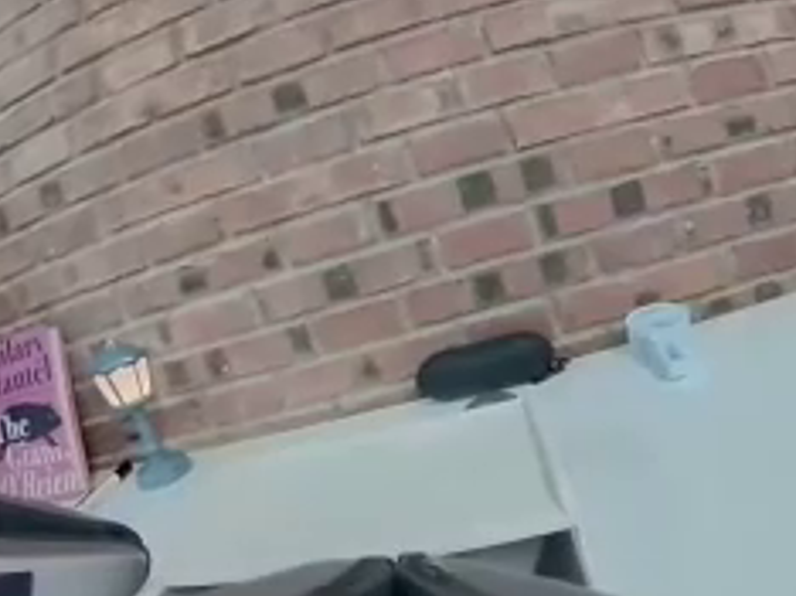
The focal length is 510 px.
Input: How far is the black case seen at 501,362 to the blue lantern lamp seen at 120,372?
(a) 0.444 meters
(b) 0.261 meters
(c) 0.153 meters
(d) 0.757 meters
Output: a
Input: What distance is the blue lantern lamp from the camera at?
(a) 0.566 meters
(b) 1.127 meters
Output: a
